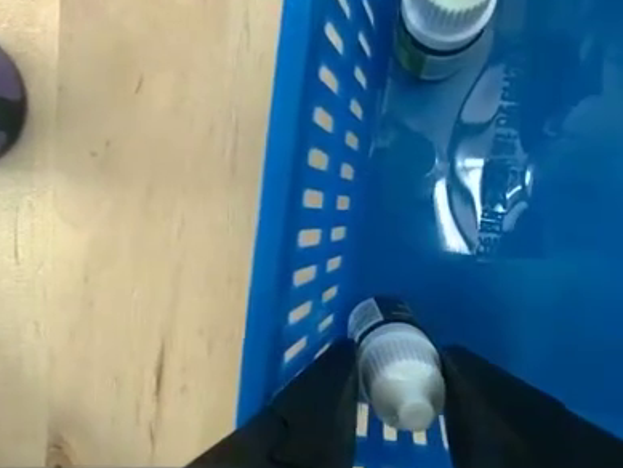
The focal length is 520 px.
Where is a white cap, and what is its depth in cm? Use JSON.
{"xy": [449, 5], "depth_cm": 8.6}
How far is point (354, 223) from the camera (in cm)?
12.6
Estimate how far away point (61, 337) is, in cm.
14.2
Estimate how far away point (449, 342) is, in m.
0.135
